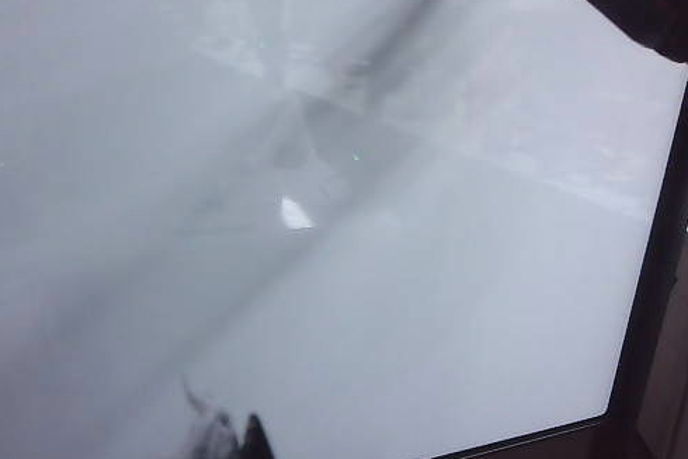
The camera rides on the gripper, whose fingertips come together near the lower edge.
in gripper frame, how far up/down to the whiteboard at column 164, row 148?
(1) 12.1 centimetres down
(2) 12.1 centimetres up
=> 1
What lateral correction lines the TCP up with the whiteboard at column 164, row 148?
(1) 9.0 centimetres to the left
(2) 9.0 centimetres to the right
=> 1
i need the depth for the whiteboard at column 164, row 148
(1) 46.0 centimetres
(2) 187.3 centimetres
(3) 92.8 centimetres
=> 1
